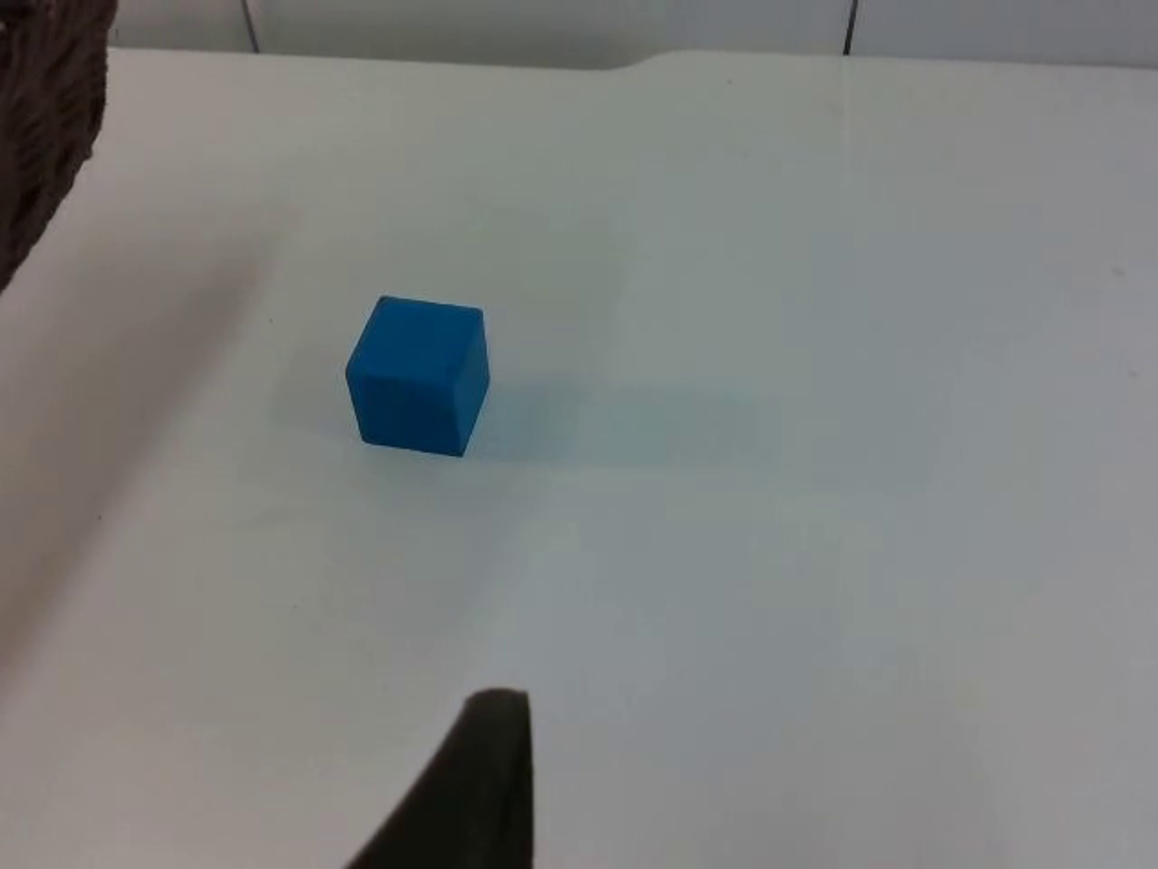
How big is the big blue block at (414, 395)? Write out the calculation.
Real size ≈ 6.6 cm
Endpoints: (407, 447), (427, 304)
Apparent size = √((427 - 407)² + (447 - 304)²) = 144 px
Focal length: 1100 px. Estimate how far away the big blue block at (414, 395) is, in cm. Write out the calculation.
Depth = focal length × real size / apparent size = 1100 × 6.6 / 144 = 50.4 cm
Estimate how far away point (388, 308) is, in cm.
50.2
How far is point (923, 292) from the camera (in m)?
0.575
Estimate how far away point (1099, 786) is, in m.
0.398
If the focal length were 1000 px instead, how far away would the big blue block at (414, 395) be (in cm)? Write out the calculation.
Depth = focal length × real size / apparent size = 1000 × 6.6 / 144 = 45.8 cm
